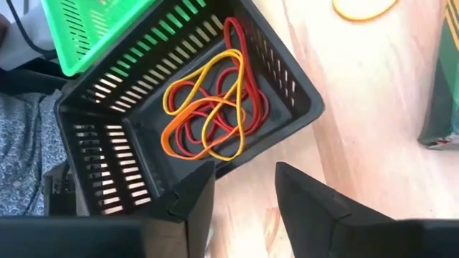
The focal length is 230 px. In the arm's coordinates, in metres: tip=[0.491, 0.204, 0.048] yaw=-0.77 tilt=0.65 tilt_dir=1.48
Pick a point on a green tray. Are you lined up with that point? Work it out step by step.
Green tray: at (88, 22)
Going straight down, the gripper lands at: (278, 168)
Gap right in the image ≈ -0.167 m
Gap up in the image ≈ 0.135 m
Image right, in the arm's axes = (cos(yaw), sin(yaw)) = (cos(-0.77), sin(-0.77)) = (0.718, -0.696)
Image up, in the arm's axes = (-sin(yaw), cos(yaw)) = (0.696, 0.718)
Move = gap right × image right + gap up × image up = -0.167 × (0.718, -0.696) + 0.135 × (0.696, 0.718) = (-0.026, 0.213) m
Goal = tip + move = (0.491, 0.204) + (-0.026, 0.213) = (0.465, 0.417) m
Distance to move = √((-0.026)² + 0.213²) = 0.215 m
Lined up (within 0.02 m)? 0.215 ≥ 0.02, so no
